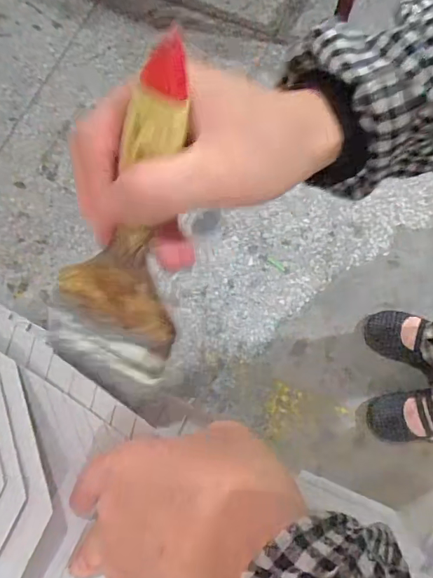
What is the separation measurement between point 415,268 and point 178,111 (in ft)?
3.378

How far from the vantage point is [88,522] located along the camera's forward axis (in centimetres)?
26.1

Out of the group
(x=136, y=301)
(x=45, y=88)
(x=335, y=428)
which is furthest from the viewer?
(x=45, y=88)

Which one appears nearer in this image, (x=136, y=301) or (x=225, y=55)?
(x=136, y=301)

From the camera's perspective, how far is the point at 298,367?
1013 millimetres

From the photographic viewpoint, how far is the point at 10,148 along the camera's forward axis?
111.1 centimetres

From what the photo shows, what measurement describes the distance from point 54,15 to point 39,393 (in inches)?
50.52

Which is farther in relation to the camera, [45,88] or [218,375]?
[45,88]

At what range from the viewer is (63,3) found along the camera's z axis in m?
1.211

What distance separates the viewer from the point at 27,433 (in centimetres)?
25.4

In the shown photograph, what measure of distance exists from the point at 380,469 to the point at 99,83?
116.1 cm

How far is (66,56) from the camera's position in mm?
1200

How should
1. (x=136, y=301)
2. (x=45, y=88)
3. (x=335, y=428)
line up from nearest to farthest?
(x=136, y=301) < (x=335, y=428) < (x=45, y=88)

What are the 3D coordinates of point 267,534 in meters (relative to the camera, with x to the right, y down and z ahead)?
(0.018, 0.088, 0.159)

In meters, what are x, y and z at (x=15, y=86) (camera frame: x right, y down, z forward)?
(-0.515, -0.517, 1.139)

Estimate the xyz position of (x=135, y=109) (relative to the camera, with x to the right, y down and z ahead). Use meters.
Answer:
(-0.031, -0.069, 0.170)

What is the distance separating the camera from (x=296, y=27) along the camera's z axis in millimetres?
1227

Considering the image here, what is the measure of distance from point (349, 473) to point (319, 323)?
0.329 meters

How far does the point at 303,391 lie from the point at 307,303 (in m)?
0.206

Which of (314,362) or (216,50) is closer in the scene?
(314,362)

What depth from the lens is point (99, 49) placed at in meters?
1.184

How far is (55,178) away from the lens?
1.106m

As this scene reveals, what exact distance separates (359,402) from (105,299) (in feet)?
2.852
